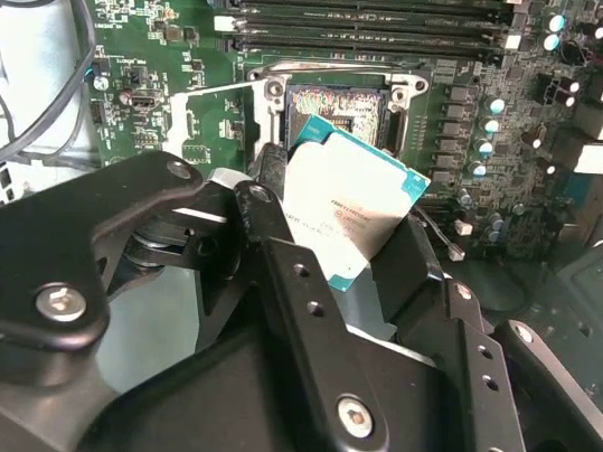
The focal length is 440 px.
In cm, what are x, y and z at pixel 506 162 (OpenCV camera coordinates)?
(13.1, -4.1, 28.0)

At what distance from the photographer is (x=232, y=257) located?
4.19 inches

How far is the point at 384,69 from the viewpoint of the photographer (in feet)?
0.816

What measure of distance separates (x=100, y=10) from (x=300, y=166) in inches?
6.85

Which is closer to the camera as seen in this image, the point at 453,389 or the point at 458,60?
the point at 453,389

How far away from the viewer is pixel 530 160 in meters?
0.280

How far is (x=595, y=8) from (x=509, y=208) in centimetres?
12.5

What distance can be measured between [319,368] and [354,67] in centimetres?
21.3

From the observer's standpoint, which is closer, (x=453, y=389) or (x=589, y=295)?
(x=453, y=389)

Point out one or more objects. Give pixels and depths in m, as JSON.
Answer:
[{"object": "cpu", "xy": [345, 206], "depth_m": 0.141}]

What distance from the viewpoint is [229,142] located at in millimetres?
273

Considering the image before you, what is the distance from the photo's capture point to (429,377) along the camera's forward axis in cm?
8.6

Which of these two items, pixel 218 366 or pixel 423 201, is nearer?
pixel 218 366

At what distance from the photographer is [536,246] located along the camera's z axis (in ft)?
1.026

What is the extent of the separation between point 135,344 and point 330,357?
19.3 centimetres

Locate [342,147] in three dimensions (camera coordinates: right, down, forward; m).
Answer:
(0.013, -0.024, 0.137)

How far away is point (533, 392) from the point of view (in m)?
0.101

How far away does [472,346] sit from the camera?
9.3cm
